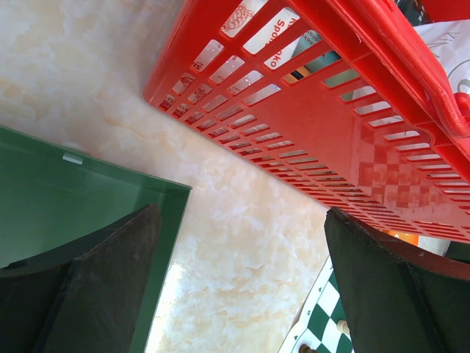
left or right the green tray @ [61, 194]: left
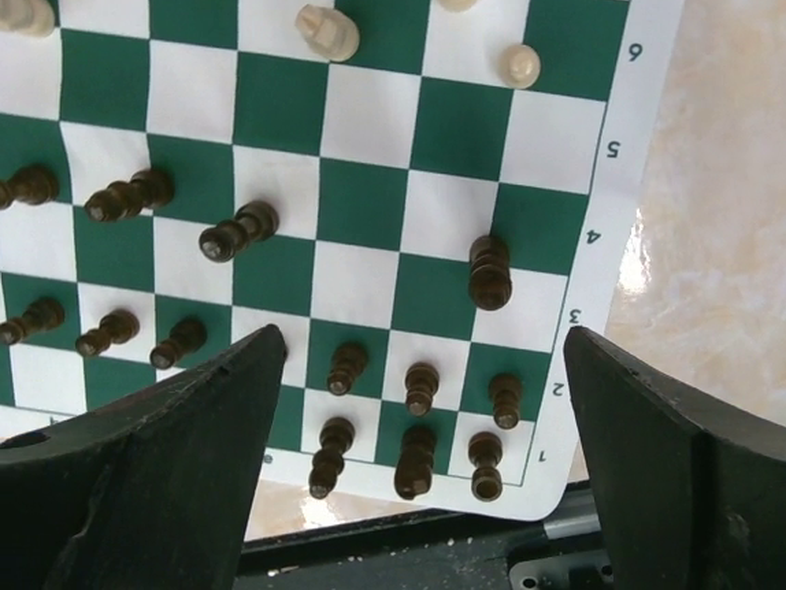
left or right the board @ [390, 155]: left
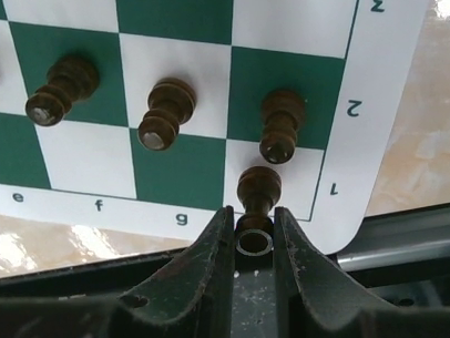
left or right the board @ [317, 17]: right
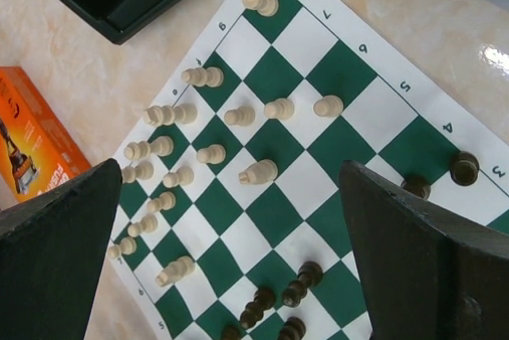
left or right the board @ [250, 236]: right
